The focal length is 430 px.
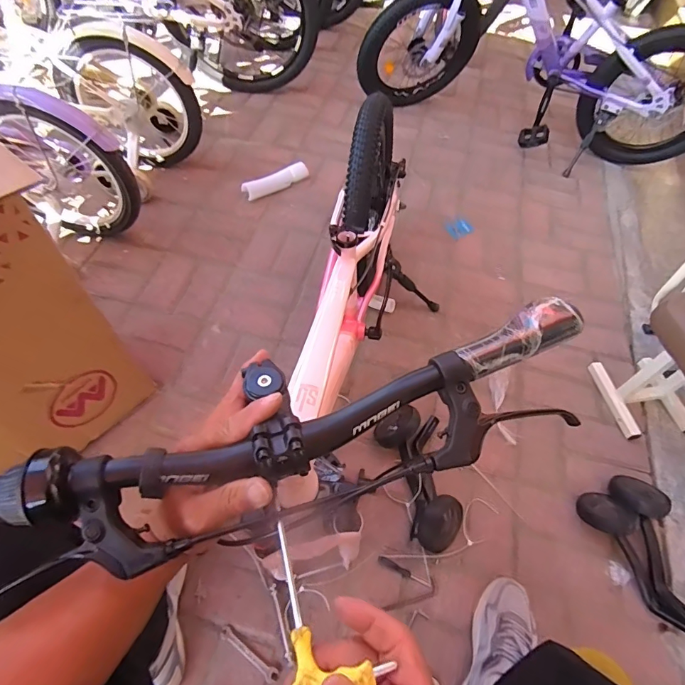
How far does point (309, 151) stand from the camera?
4.793ft

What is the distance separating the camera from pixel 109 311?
1.099 meters

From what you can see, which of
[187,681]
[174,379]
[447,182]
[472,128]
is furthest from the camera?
[472,128]

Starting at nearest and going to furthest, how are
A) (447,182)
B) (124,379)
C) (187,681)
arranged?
(187,681) → (124,379) → (447,182)

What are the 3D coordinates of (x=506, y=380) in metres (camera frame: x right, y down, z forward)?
(0.400, 0.092, 1.051)

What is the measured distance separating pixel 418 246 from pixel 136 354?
0.806 m

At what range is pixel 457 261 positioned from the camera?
1.260m

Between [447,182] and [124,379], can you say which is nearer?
[124,379]

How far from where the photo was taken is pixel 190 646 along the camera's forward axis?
29.01 inches

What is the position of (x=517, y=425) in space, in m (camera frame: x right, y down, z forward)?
(0.398, 0.188, 0.983)

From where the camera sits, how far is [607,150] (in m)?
1.526

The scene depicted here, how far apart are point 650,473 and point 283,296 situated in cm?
95.7

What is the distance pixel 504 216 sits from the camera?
135.7 cm

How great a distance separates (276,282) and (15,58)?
81.0 cm

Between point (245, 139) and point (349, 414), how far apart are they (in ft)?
4.540

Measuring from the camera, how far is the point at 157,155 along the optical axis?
1.322m

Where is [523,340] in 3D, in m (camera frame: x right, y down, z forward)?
(0.149, -0.002, 0.357)

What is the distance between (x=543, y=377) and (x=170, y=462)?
99.5cm

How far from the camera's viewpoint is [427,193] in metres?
1.332

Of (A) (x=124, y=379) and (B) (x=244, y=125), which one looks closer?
(A) (x=124, y=379)

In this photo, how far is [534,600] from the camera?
83.0cm

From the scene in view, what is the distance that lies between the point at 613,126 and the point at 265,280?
1.360 metres

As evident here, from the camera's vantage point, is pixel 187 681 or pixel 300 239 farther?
pixel 300 239
